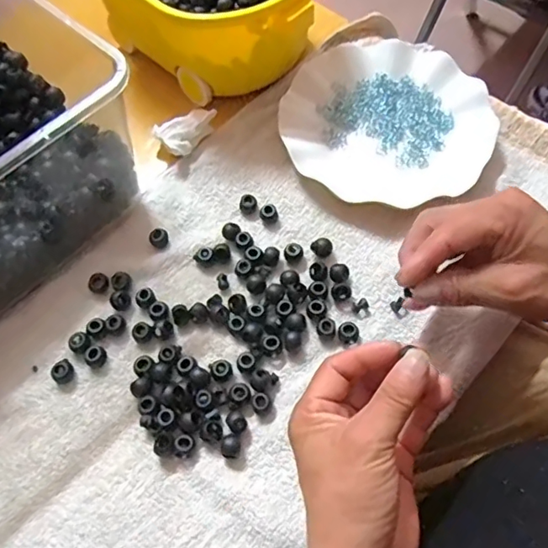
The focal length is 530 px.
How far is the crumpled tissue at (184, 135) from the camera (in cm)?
48.0
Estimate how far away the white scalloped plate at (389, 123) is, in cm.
47.8
